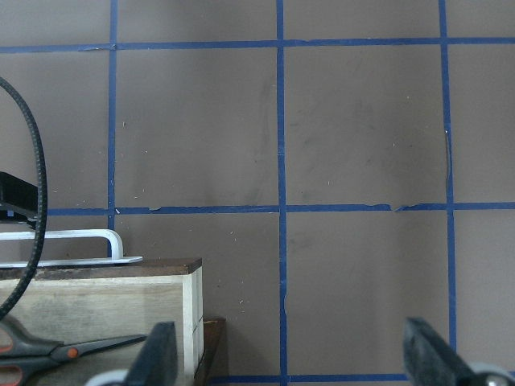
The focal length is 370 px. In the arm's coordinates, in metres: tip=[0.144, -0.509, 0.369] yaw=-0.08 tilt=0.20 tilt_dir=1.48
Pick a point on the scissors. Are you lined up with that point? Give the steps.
Scissors: at (29, 354)
Going straight down, the gripper lands at: (270, 260)
Gap right in the image ≈ -0.230 m
Gap up in the image ≈ -0.071 m
Image right, in the arm's axes = (cos(yaw), sin(yaw)) = (cos(-0.08), sin(-0.08)) = (0.997, -0.080)
Image up, in the arm's axes = (-sin(yaw), cos(yaw)) = (0.080, 0.997)
Move = gap right × image right + gap up × image up = -0.230 × (0.997, -0.080) + (-0.071) × (0.080, 0.997) = (-0.235, -0.052) m
Goal = tip + move = (0.144, -0.509) + (-0.235, -0.052) = (-0.091, -0.561) m
Distance to move = √((-0.235)² + (-0.052)²) = 0.241 m
Lined up (within 0.02 m)? 0.241 ≥ 0.02, so no
